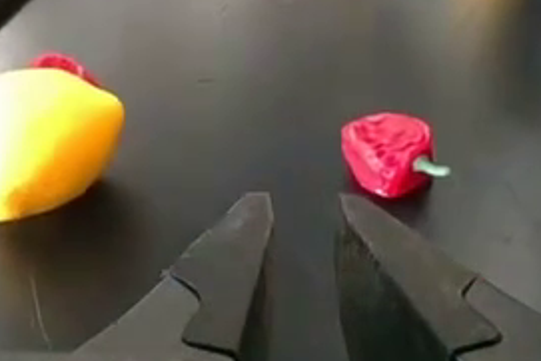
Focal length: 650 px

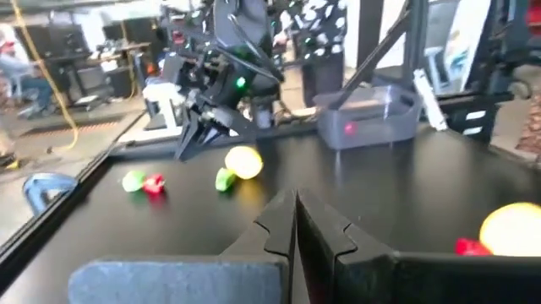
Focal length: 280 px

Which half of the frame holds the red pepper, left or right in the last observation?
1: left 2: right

1

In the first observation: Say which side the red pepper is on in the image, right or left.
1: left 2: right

2

